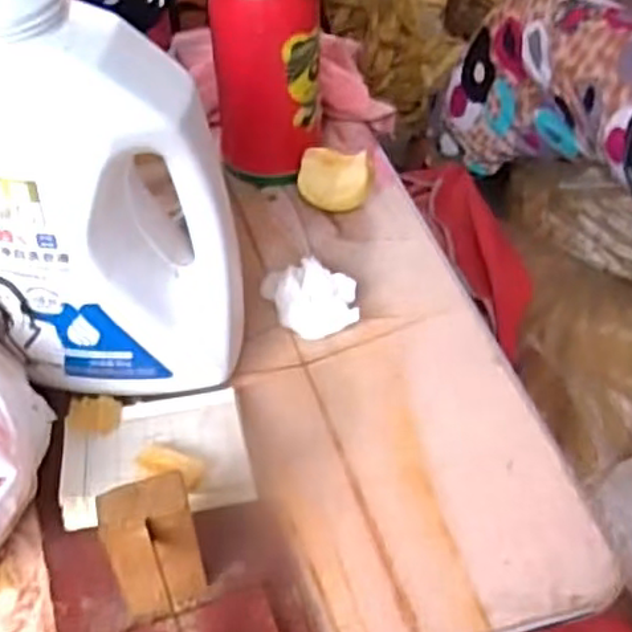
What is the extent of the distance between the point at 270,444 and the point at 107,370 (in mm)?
106

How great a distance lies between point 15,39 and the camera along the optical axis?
335mm

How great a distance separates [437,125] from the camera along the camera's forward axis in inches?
42.26

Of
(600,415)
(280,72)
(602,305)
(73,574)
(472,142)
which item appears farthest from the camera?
(472,142)

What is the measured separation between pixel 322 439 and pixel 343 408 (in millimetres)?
25

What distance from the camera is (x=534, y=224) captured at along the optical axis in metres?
1.16

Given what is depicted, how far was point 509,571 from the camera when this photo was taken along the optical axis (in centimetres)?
44.2

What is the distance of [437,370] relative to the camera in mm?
517

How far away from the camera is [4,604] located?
1.383 ft

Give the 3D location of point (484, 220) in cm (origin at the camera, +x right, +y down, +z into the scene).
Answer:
(19.6, -11.2, 95.1)

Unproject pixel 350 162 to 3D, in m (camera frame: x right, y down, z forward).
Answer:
(0.026, -0.115, 0.598)

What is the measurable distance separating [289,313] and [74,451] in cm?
16.4

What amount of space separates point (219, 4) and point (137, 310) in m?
0.25

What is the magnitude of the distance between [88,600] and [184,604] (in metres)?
0.05

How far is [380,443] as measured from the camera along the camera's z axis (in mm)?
488

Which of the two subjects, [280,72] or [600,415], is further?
[600,415]

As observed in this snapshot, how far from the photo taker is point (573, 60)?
35.77 inches

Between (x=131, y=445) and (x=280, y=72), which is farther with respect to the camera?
(x=280, y=72)

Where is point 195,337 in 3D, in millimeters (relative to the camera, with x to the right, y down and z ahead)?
(-70, 12, 464)

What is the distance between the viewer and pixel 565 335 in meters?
0.88

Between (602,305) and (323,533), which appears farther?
(602,305)

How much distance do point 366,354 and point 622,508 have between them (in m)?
0.34

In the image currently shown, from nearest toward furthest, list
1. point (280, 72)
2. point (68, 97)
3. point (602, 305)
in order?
point (68, 97) → point (280, 72) → point (602, 305)
